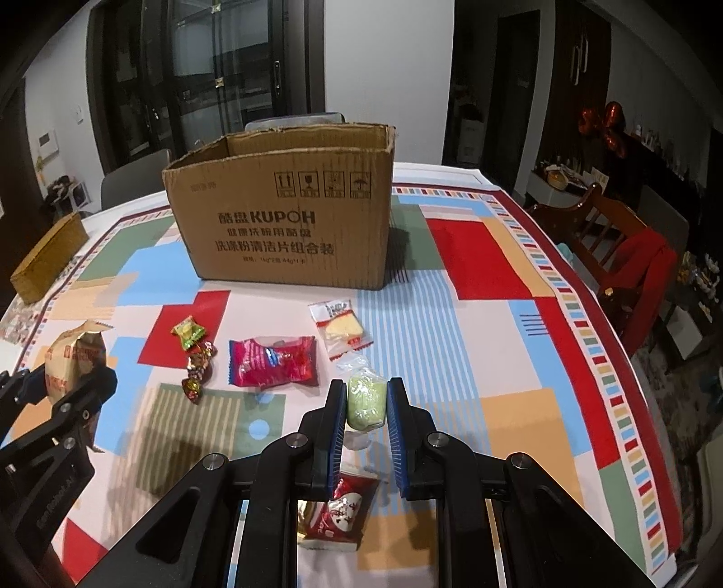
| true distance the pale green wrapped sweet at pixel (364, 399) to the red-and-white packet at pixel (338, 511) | 9.0 cm. |
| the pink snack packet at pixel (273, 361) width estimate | 4.0 cm. |
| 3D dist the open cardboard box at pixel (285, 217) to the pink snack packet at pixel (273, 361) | 12.7 cm. |
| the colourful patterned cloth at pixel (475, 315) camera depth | 27.3 cm. |
